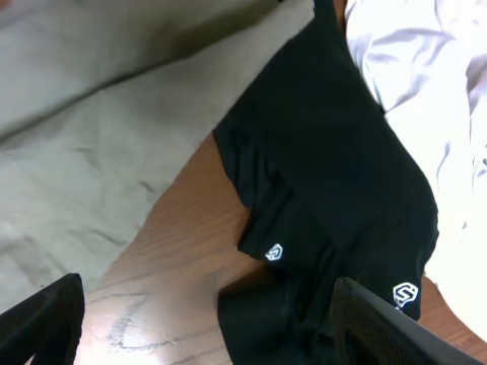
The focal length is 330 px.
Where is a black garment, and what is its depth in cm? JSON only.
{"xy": [329, 180], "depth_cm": 27.5}
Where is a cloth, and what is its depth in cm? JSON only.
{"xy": [432, 57], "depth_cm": 32.0}
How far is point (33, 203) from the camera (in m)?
0.296
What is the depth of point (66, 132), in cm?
30.3
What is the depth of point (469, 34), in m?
0.337
